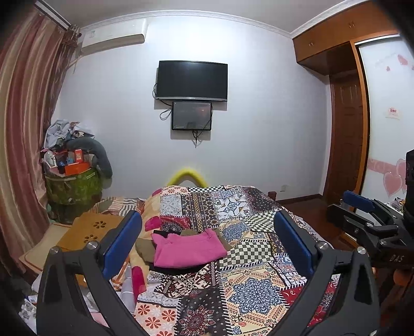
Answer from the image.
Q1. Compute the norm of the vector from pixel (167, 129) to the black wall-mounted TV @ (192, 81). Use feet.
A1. 1.8

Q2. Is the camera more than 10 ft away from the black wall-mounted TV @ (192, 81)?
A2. No.

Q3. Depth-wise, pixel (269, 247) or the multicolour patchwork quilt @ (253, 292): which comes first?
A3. multicolour patchwork quilt @ (253, 292)

